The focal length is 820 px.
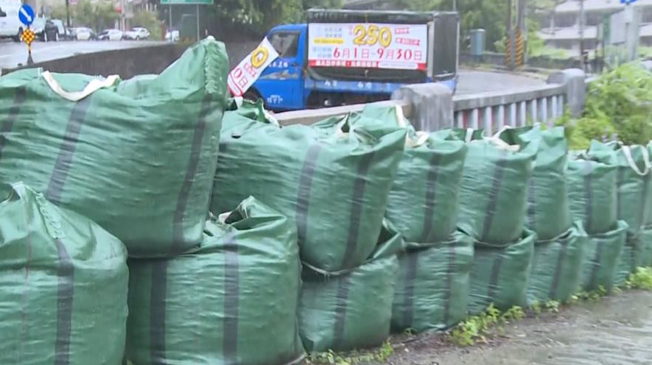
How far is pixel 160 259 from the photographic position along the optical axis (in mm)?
3080

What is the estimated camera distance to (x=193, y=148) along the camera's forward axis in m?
3.03

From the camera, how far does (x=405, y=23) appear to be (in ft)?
52.1

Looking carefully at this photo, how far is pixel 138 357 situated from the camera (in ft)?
10.3

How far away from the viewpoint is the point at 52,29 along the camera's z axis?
3256 centimetres

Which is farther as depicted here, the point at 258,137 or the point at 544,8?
the point at 544,8

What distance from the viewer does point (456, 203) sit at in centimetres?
408

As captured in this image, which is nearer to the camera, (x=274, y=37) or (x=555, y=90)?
(x=555, y=90)

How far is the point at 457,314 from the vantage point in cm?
422

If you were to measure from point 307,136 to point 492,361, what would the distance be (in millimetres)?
1441

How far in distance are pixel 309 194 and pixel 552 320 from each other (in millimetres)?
2088

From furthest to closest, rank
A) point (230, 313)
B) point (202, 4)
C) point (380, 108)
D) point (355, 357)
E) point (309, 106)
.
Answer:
point (202, 4)
point (309, 106)
point (380, 108)
point (355, 357)
point (230, 313)

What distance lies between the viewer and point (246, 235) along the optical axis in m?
3.18

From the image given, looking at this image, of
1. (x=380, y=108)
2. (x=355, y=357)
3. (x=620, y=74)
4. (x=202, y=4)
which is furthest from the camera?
(x=202, y=4)

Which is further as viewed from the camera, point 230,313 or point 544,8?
point 544,8

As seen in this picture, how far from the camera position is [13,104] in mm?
2959

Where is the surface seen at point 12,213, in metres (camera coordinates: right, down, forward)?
(-0.99, 0.10, 2.59)

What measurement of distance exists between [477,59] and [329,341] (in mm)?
36678

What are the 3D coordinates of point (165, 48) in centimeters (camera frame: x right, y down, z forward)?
(-443, -371, 2274)

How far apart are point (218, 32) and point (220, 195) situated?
23987 mm

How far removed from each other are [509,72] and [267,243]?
33.5m

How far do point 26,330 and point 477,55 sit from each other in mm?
37529

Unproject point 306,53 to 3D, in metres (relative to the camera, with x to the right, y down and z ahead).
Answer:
(-0.38, -2.53, 16.16)
